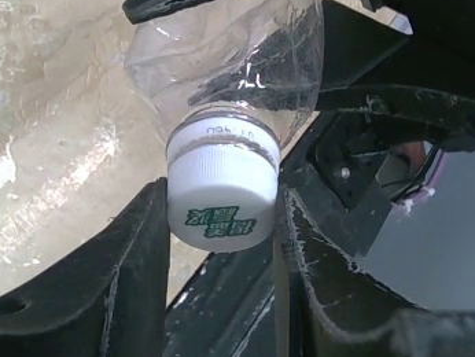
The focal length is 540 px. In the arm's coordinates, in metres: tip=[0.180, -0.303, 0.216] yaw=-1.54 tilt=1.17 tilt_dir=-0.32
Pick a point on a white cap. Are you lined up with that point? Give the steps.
White cap: pixel (224, 181)
Where the gripper would land if it went straight down: (7, 204)
Offset right in the image ~ -0.013 m (measured in the arm's xy plane; from this camera angle, the point appears right of the landing spot)
Offset up in the image ~ 0.001 m
Image right, in the arm's axes = (cos(yaw), sin(yaw)) = (cos(-1.54), sin(-1.54)) = (0.031, -1.000)
Image up, in the arm's axes = (-sin(yaw), cos(yaw)) = (1.000, 0.031)
Move = offset right * image right + offset up * image up = -0.013 * (0.031, -1.000) + 0.001 * (1.000, 0.031) = (0.001, 0.013) m
New position = tip + move = (0.180, -0.303) + (0.001, 0.013) = (0.181, -0.290) m
Distance to move = sqrt(0.001**2 + 0.013**2) = 0.013 m
Lined up (within 0.02 m)? 0.013 < 0.02, so yes
